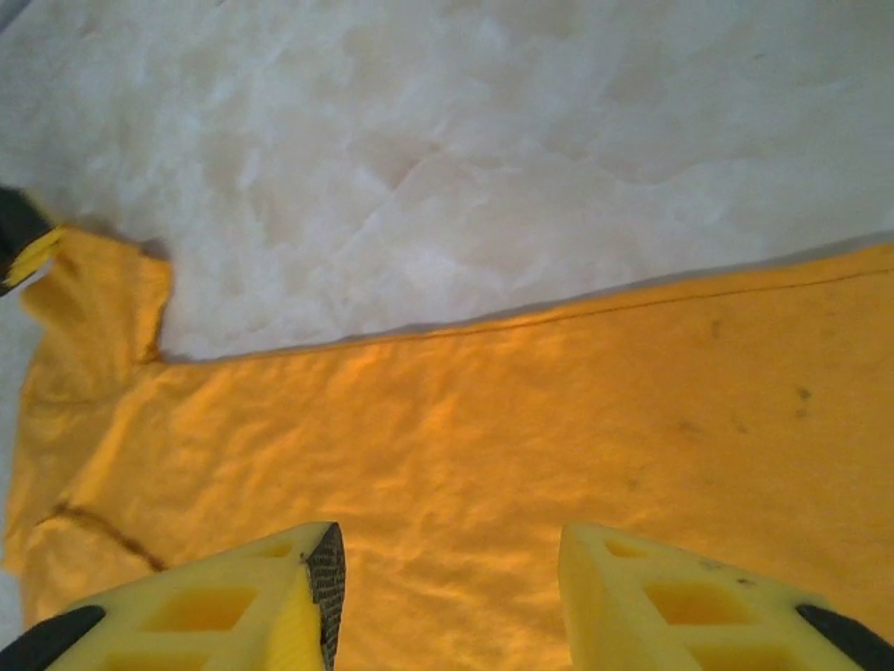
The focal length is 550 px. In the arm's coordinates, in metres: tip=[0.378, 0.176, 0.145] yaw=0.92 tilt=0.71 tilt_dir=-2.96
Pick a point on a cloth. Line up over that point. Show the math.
Cloth: pixel (708, 415)
Where the gripper would land: (638, 435)
Offset right in the image ≈ 0.023 m
Offset up in the image ≈ 0.009 m
Image right, in the arm's axes = (cos(yaw), sin(yaw)) = (cos(0.92), sin(0.92)) = (0.606, 0.796)
Image up, in the arm's axes = (-sin(yaw), cos(yaw)) = (-0.796, 0.606)
Move = offset right · image right + offset up · image up = 0.023 · (0.606, 0.796) + 0.009 · (-0.796, 0.606) = (0.007, 0.024) m
Goal = tip + move = (0.378, 0.176) + (0.007, 0.024) = (0.385, 0.200) m
Distance to move = √(0.007² + 0.024²) = 0.025 m
Lined up to begin with (within 0.02 m)? 0.025 ≥ 0.02, so no
